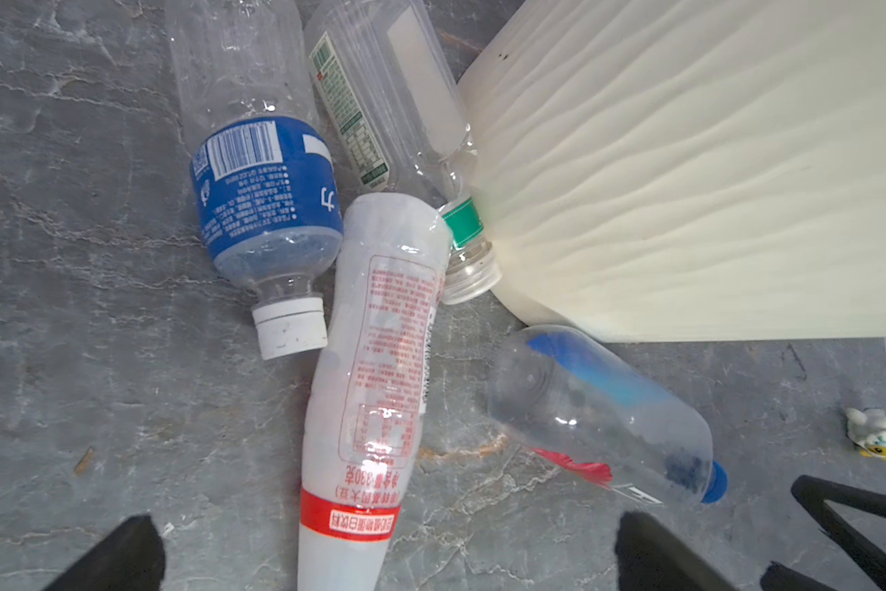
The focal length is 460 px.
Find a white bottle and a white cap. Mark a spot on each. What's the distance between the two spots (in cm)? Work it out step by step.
White bottle: pixel (372, 369), depth ~ 20.0 cm
White cap: pixel (290, 321), depth ~ 19.5 cm
Gap in the image plane ~ 4.0 cm
Depth gap = 20.0 - 19.5 = 0.5 cm
Total distance = sqrt(gap in the image plane**2 + depth gap**2) = sqrt(4.0**2 + 0.5**2) = 4.0 cm
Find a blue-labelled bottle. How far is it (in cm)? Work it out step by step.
Pixel: (258, 165)
Edge pixels: (190, 170), (324, 144)
Span in pixels = sqrt((324 - 190)**2 + (170 - 144)**2) = 136 px
Physical span ~ 5.8 cm
Depth = focal length * physical span / span in pixels = 460 * 5.8 / 136 = 19.6 cm
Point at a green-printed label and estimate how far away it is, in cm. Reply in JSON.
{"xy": [463, 216], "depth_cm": 25.2}
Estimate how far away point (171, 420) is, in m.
0.210
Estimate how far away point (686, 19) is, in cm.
15.9
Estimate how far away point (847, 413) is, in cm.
49.7
